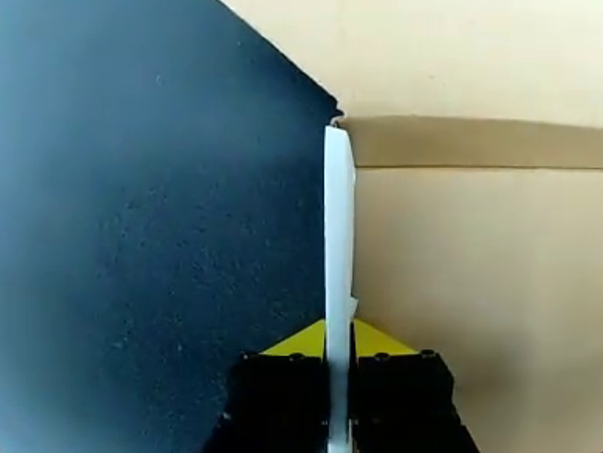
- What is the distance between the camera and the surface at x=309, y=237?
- 4.5 inches
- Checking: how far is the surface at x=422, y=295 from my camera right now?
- 4.1 inches
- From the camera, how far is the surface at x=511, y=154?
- 3.6 inches
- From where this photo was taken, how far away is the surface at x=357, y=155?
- 4.2 inches
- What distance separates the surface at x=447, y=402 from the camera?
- 2.4 inches
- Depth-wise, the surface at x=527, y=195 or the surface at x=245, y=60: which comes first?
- the surface at x=527, y=195
